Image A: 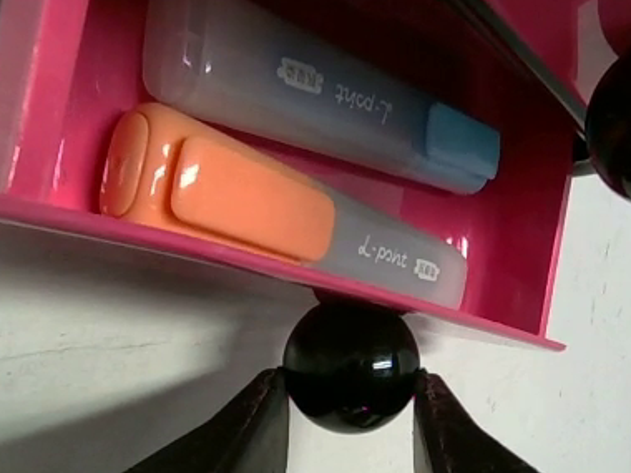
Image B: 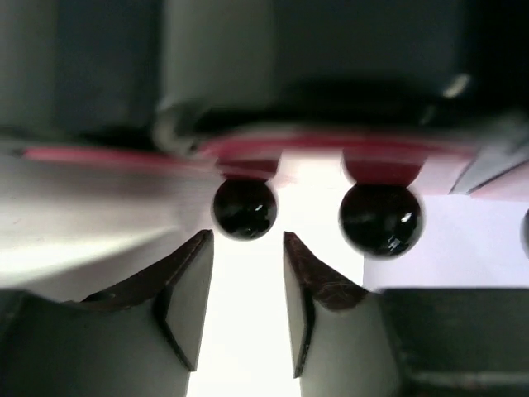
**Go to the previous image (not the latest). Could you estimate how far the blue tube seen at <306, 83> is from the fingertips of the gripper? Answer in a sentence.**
Distance is 6.6 centimeters.

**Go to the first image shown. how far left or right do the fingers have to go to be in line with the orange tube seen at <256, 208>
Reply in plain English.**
For the orange tube seen at <256, 208>: 1.7 centimeters to the left.

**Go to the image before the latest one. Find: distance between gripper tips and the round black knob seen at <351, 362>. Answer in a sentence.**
It measures 1.7 centimeters.

